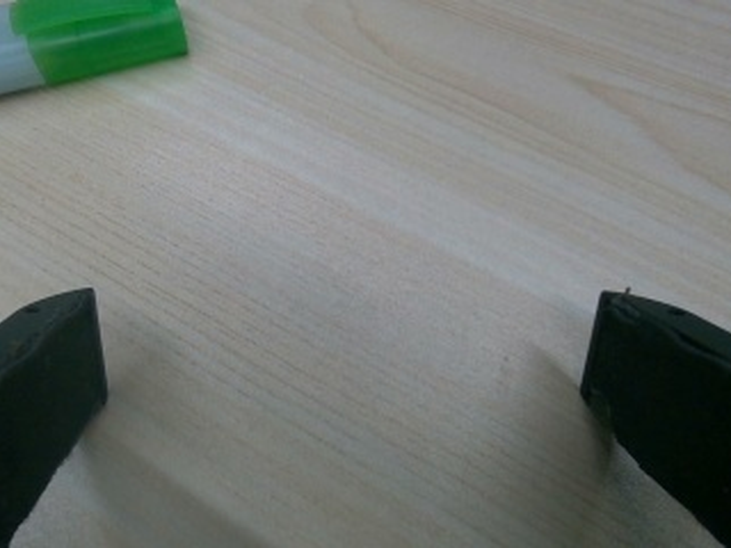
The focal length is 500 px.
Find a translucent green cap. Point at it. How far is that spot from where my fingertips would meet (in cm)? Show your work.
Where the fingertips would meet: pixel (337, 302), depth ≈ 11.2 cm
Translucent green cap: pixel (92, 37), depth ≈ 12.8 cm
Forward = object depth - fingertip depth = 12.8 - 11.2 = 1.6 cm
Right of the fingertips ≈ -6.2 cm
Down from the fingertips ≈ -6.8 cm
Straight-line distance = √(forward² + right² + down²) = √(1.6² + (-6.2)² + (-6.8)²) = 9.3 cm
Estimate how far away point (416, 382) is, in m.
0.100
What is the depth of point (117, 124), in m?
0.130
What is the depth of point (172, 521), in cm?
8.8
